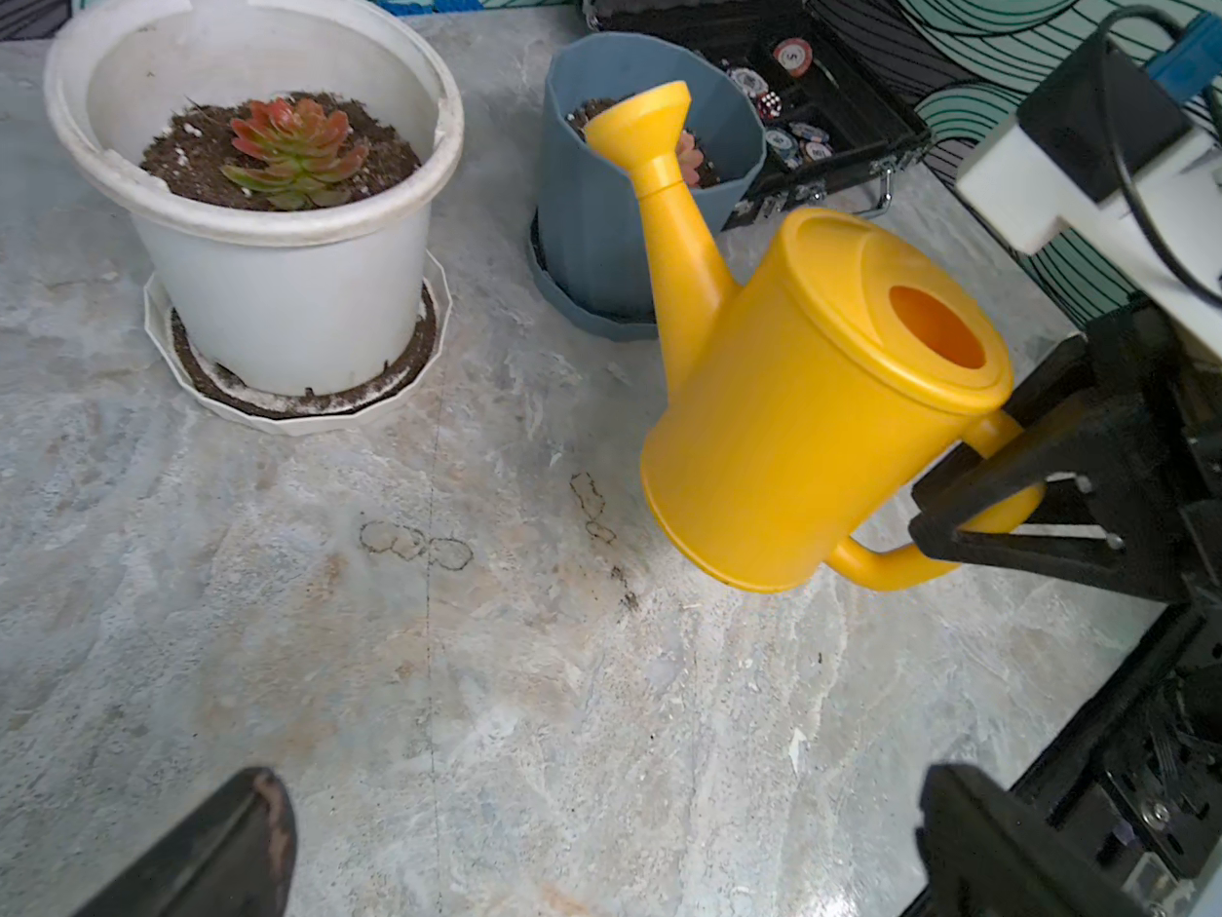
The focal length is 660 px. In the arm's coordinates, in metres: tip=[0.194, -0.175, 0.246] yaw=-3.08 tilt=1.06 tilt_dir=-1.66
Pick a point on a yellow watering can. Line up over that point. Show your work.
Yellow watering can: pixel (836, 368)
Where the gripper would land: (467, 852)
Gap right in the image ≈ 0.085 m
Gap up in the image ≈ 0.117 m
Image right, in the arm's axes = (cos(yaw), sin(yaw)) = (cos(-3.08), sin(-3.08)) = (-0.998, -0.062)
Image up, in the arm's axes = (-sin(yaw), cos(yaw)) = (0.062, -0.998)
Move = gap right · image right + gap up · image up = 0.085 · (-0.998, -0.062) + 0.117 · (0.062, -0.998) = (-0.078, -0.122) m
Target = tip + move = (0.194, -0.175) + (-0.078, -0.122) = (0.116, -0.297) m
Length of the move = √((-0.078)² + (-0.122)²) = 0.145 m
Lined up to begin with (within 0.02 m)? 0.145 ≥ 0.02, so no
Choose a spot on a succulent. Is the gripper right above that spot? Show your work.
Succulent: pixel (290, 133)
Where the gripper would land: (467, 852)
Gap right in the image ≈ -0.124 m
Gap up in the image ≈ 0.274 m
Image right, in the arm's axes = (cos(yaw), sin(yaw)) = (cos(-3.08), sin(-3.08)) = (-0.998, -0.062)
Image up, in the arm's axes = (-sin(yaw), cos(yaw)) = (0.062, -0.998)
Move = gap right · image right + gap up · image up = -0.124 · (-0.998, -0.062) + 0.274 · (0.062, -0.998) = (0.141, -0.266) m
Target = tip + move = (0.194, -0.175) + (0.141, -0.266) = (0.335, -0.441) m
Length of the move = √(0.141² + (-0.266)²) = 0.301 m
Lined up (within 0.02 m)? 0.301 ≥ 0.02, so no
